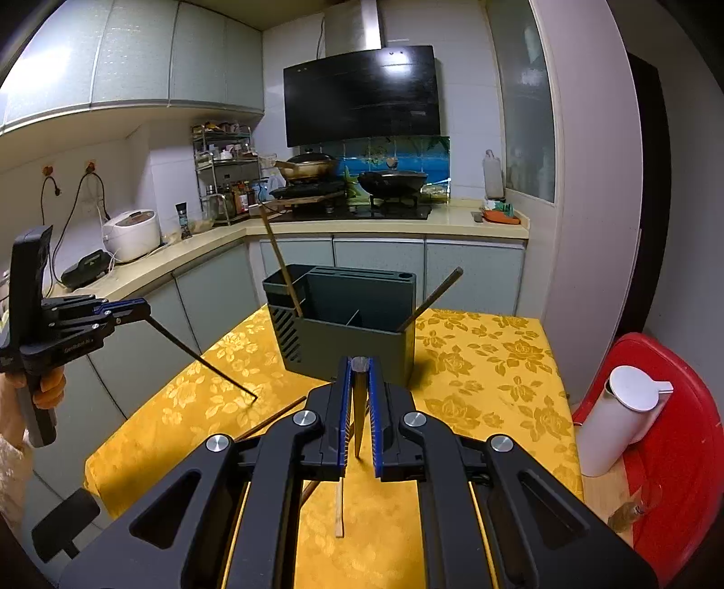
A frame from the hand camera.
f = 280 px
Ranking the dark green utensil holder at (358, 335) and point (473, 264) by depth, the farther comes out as point (473, 264).
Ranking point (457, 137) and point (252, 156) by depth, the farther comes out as point (252, 156).
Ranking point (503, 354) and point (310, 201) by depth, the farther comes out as point (310, 201).
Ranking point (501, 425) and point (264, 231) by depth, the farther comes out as point (264, 231).
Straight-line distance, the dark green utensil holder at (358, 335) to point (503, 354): 10.9 inches.
